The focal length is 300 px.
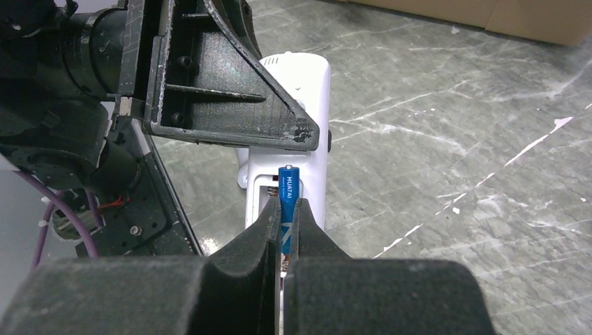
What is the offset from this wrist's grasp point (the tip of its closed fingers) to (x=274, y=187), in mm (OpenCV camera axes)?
(-9, -7, 17)

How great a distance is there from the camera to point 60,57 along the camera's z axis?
0.180 metres

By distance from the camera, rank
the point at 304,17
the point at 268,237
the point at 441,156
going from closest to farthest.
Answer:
the point at 268,237 → the point at 441,156 → the point at 304,17

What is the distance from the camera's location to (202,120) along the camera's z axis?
0.159 metres

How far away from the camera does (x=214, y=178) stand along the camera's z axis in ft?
1.242

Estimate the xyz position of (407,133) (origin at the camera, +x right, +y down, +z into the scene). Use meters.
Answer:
(0.127, -0.039, 0.362)

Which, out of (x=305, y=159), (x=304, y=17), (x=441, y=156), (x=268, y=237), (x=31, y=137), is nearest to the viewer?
(x=268, y=237)

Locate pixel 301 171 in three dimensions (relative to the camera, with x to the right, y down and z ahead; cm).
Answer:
(0.0, 0.3, 15.9)

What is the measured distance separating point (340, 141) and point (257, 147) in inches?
8.65

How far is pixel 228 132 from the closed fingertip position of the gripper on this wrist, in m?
0.049

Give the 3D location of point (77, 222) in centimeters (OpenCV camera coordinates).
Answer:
(-21.6, 5.5, 28.9)

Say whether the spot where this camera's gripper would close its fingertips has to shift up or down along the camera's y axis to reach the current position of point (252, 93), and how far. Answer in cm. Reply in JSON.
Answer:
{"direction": "up", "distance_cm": 5.6}

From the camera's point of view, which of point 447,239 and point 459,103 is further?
point 459,103

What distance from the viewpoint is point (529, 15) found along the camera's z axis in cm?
35.4

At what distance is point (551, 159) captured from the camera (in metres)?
0.322

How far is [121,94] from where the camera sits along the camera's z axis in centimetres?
15.1

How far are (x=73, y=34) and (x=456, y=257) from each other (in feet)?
1.162

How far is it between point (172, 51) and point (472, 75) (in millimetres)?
368

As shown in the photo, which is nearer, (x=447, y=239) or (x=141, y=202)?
(x=447, y=239)

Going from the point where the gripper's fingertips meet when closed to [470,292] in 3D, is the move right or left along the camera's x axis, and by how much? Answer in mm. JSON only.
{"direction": "right", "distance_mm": 23}

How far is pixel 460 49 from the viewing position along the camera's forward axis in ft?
1.316

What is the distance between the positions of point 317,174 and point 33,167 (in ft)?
0.881

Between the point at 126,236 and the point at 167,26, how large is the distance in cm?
29.2

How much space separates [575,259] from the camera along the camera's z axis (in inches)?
11.02

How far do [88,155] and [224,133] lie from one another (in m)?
0.213

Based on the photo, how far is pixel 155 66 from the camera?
15.0cm

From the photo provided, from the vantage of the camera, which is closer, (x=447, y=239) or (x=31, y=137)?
(x=31, y=137)
